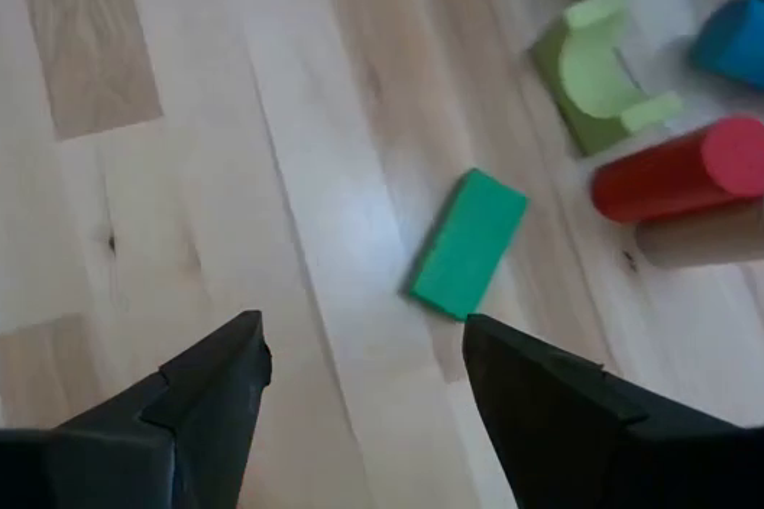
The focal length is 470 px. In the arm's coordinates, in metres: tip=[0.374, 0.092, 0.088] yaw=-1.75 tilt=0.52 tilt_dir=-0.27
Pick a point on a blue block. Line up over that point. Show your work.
Blue block: pixel (737, 48)
Spot straight below the gripper: (339, 329)
Gap right in the image ≈ 0.176 m
Gap up in the image ≈ 0.123 m
Image right, in the arm's axes = (cos(yaw), sin(yaw)) = (cos(-1.75), sin(-1.75)) = (-0.178, -0.984)
Image up, in the arm's axes = (-sin(yaw), cos(yaw)) = (0.984, -0.178)
Move = gap right × image right + gap up × image up = 0.176 × (-0.178, -0.984) + 0.123 × (0.984, -0.178) = (0.090, -0.195) m
Target = tip + move = (0.374, 0.092) + (0.090, -0.195) = (0.464, -0.103) m
Distance to move = √(0.090² + (-0.195)²) = 0.215 m
Lined up to begin with (within 0.02 m)? 0.215 ≥ 0.02, so no
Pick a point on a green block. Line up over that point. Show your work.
Green block: pixel (469, 240)
Spot straight below the gripper: (339, 329)
Gap right in the image ≈ 0.053 m
Gap up in the image ≈ 0.036 m
Image right, in the arm's axes = (cos(yaw), sin(yaw)) = (cos(-1.75), sin(-1.75)) = (-0.178, -0.984)
Image up, in the arm's axes = (-sin(yaw), cos(yaw)) = (0.984, -0.178)
Move = gap right × image right + gap up × image up = 0.053 × (-0.178, -0.984) + 0.036 × (0.984, -0.178) = (0.026, -0.059) m
Target = tip + move = (0.374, 0.092) + (0.026, -0.059) = (0.400, 0.033) m
Distance to move = √(0.026² + (-0.059)²) = 0.064 m
Lined up to begin with (within 0.02 m)? 0.064 ≥ 0.02, so no
